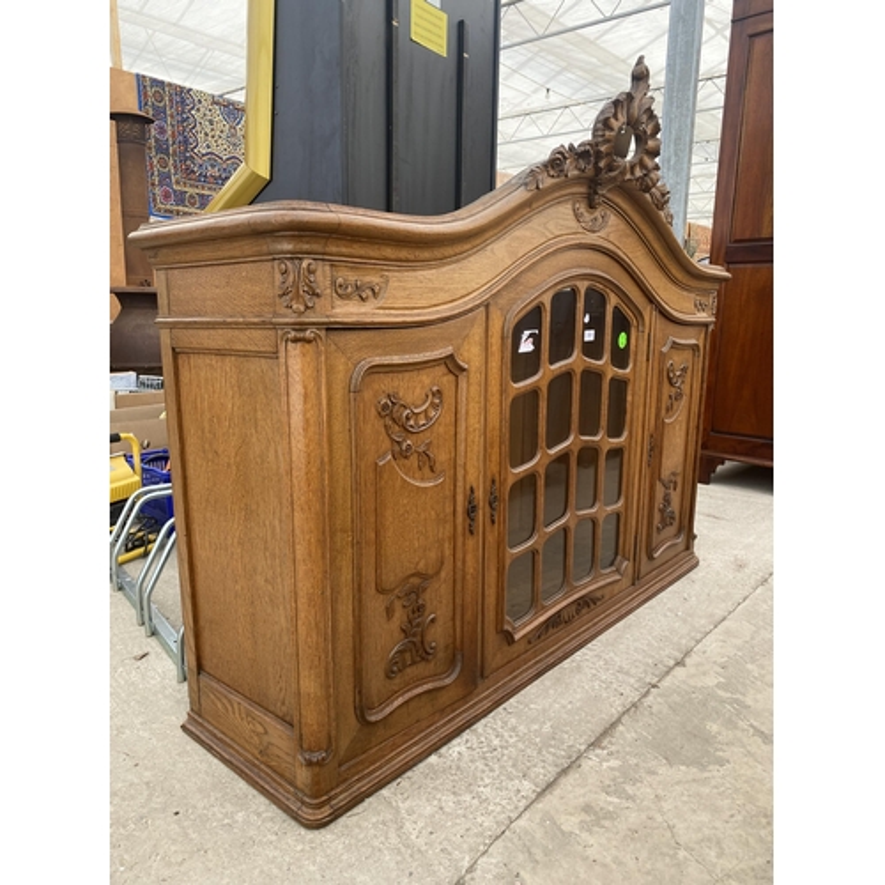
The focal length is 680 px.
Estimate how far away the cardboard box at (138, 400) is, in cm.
374.0
